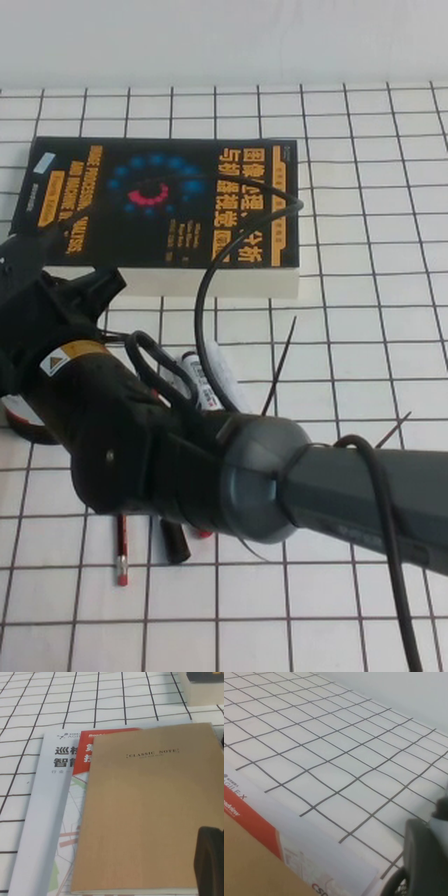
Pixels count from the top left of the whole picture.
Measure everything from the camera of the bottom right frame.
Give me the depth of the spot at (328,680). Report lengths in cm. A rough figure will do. That's 61 centimeters.
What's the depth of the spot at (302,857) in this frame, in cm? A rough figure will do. 21 centimeters.
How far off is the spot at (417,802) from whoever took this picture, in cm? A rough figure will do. It's about 32 centimeters away.
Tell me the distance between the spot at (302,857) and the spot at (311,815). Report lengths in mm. Estimated: 68 millimeters.
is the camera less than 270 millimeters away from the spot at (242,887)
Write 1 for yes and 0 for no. 1
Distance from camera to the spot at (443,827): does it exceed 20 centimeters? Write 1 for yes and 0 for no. 0
